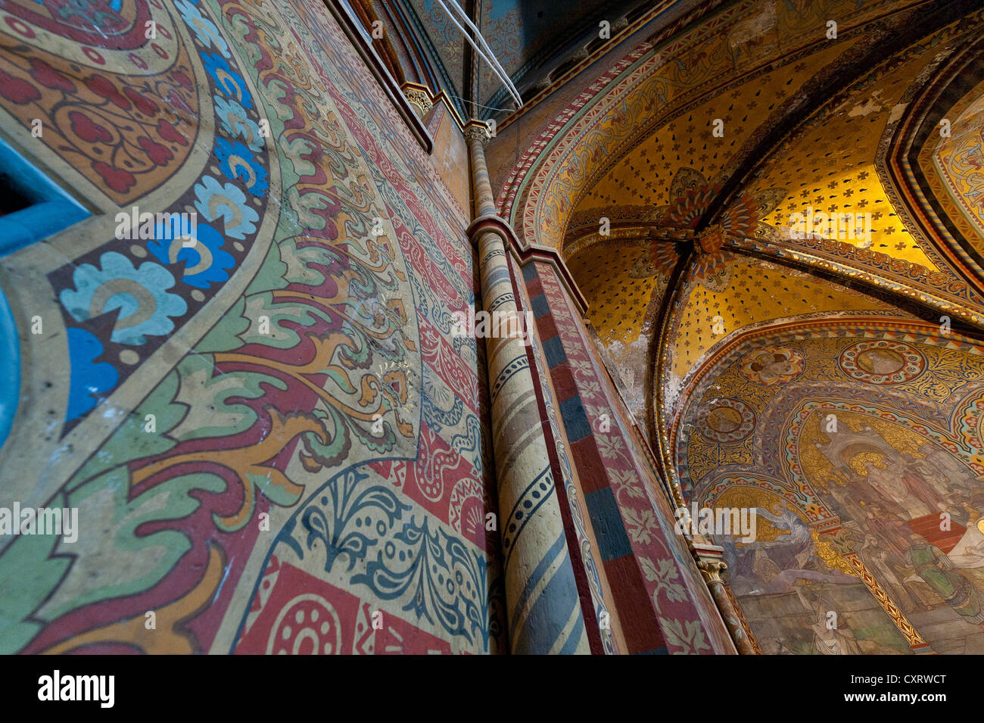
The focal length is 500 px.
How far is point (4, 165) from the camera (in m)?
2.54
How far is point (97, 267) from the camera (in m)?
2.59
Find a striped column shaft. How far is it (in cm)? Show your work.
Position in the image: (524, 466)
Endpoints: (472, 135), (551, 651)
Size in the image = sqrt((551 - 472)**2 + (651 - 135)**2) = 522 px
Real size ~ 350.0 cm
Distance from the camera = focal length * real size / size in the image = 500 * 350.0 / 522 = 335.2 cm
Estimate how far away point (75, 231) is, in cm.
259.0
